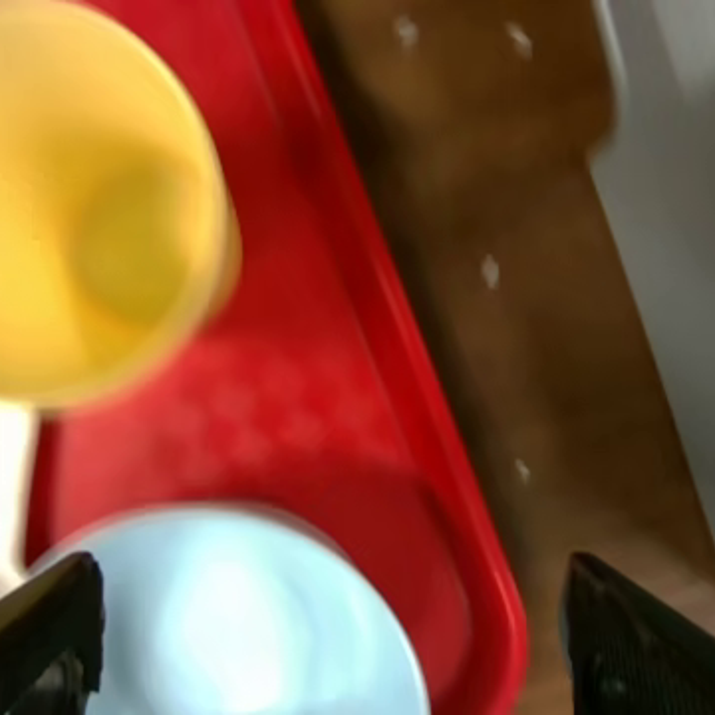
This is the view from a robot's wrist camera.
Give the lateral move that would center the gripper on the bowl at (x=253, y=628).
Options: 2.6 centimetres to the right | 2.6 centimetres to the left
2.6 centimetres to the left
With respect to the gripper, is the small yellow cup at (x=10, y=267) located on the left or on the right?
Options: right | left
left
Suppose you drive the end effector forward by 11 centimetres. Would you still come up short of the small yellow cup at (x=10, y=267)?
Options: No | Yes
No
how far ahead along the gripper direction is the bowl at (x=253, y=628)
Options: 7.4 centimetres | 4.4 centimetres
7.4 centimetres
